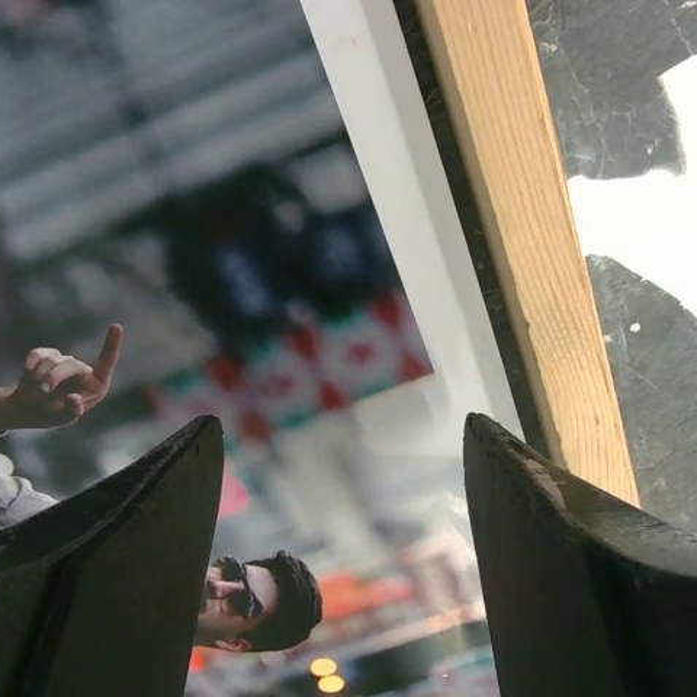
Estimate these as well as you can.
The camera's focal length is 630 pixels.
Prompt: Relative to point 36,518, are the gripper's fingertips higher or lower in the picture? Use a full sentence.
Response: The gripper's fingertips are higher in the picture.

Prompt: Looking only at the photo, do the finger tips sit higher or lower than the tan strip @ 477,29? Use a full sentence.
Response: The finger tips are lower in the photo.

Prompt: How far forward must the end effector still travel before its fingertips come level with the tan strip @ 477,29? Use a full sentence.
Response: The forward offset of the tan strip @ 477,29 from the gripper's fingertips along the gripper's axis is 3.5 cm.

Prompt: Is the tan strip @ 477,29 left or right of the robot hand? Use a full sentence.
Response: Relative to my fingers, the tan strip @ 477,29 is on my right.

